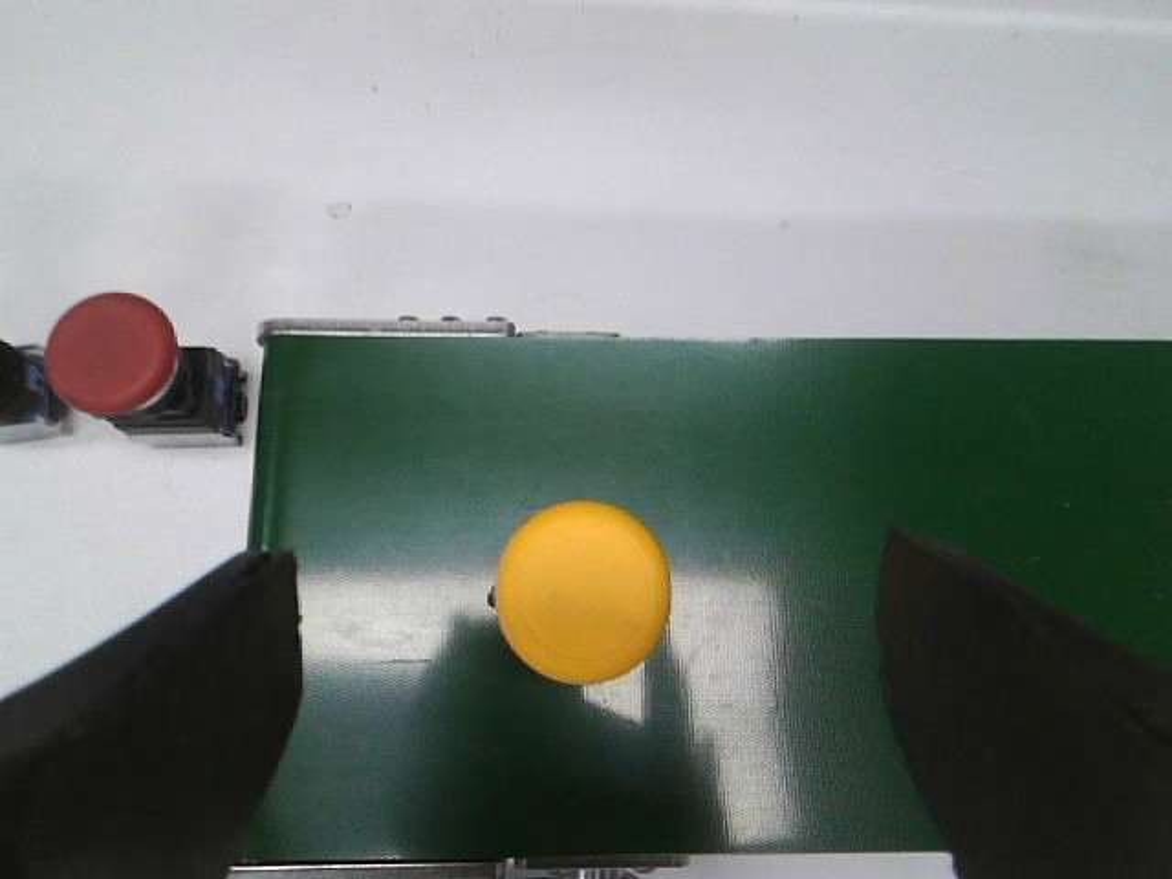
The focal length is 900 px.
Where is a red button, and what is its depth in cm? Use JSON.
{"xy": [112, 352], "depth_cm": 26.8}
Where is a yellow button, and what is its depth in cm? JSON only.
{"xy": [583, 581], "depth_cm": 16.9}
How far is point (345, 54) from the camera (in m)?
0.379
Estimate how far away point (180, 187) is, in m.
0.361
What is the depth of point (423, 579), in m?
0.262
